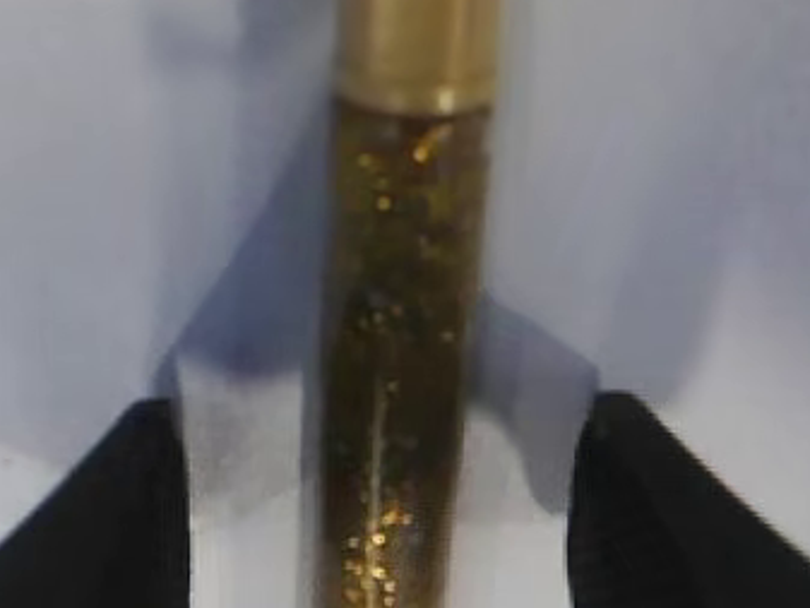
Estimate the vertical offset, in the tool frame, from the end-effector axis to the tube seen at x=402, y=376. Approximately 1.3 centimetres up.
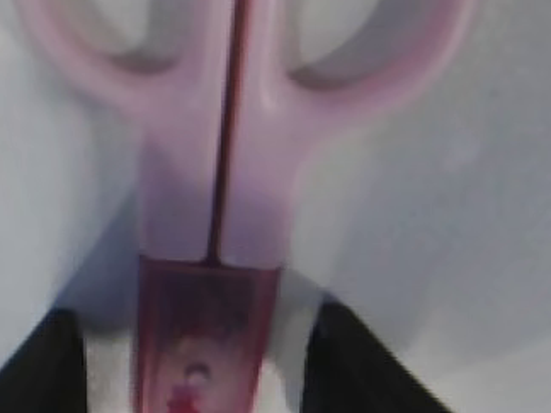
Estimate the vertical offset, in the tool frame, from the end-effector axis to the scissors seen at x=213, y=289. Approximately 1.3 centimetres up.
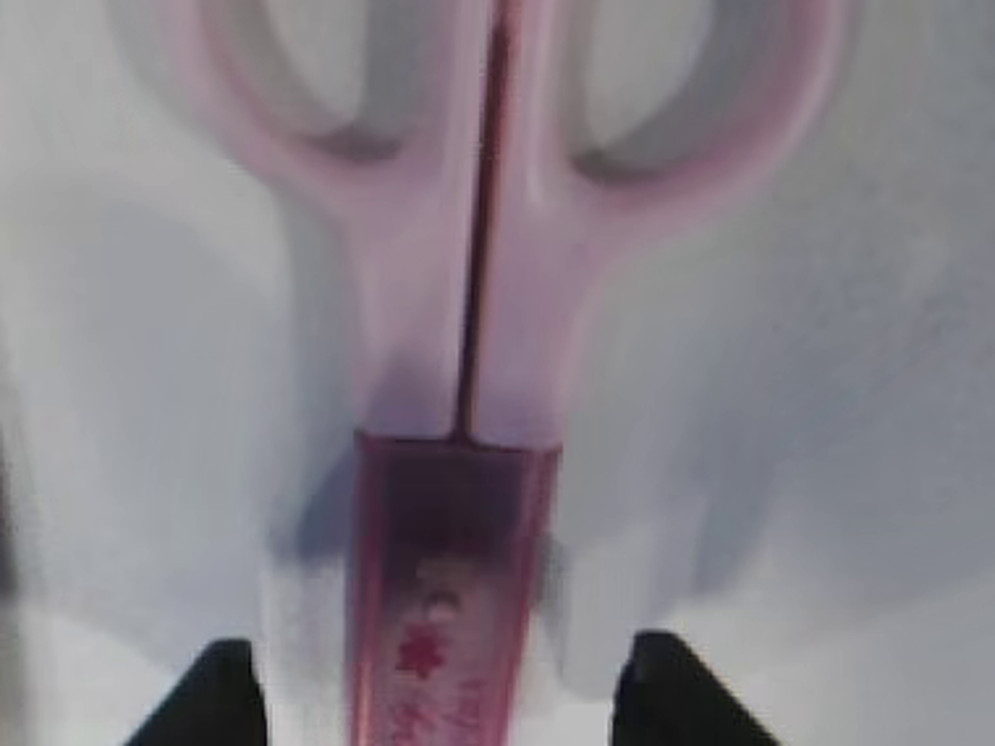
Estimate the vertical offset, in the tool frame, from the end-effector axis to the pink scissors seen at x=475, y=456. Approximately 2.2 centimetres up.
